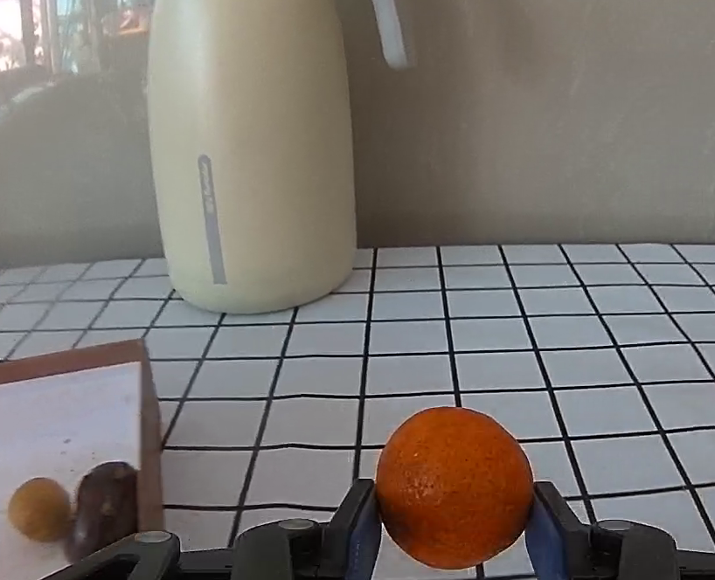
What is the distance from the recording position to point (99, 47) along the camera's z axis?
0.50 metres

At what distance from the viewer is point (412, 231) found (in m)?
0.54

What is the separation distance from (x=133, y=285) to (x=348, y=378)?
21.7 cm

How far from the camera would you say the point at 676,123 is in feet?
1.59

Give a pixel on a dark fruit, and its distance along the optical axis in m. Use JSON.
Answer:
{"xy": [105, 501], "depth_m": 0.211}

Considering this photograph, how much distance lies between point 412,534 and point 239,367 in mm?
242

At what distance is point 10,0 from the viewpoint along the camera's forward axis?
1.581 ft

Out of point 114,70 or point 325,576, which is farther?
point 114,70

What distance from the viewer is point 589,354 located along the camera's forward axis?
35.0 cm

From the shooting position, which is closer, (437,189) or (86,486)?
(86,486)

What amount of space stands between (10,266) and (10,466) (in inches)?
14.32

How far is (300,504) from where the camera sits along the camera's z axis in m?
0.26

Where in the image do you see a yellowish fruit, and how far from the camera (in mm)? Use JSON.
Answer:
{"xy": [38, 508], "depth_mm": 232}

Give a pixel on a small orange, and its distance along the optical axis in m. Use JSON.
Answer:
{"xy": [453, 499], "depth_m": 0.131}

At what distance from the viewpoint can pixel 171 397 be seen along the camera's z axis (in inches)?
13.36

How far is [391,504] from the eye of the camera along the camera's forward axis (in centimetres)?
13.8

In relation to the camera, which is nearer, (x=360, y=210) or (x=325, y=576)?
(x=325, y=576)

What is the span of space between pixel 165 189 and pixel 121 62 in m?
0.18

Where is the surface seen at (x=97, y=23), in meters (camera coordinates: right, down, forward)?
(-0.224, -0.224, 0.489)

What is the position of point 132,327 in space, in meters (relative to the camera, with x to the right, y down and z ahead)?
(-0.150, 0.023, 0.416)
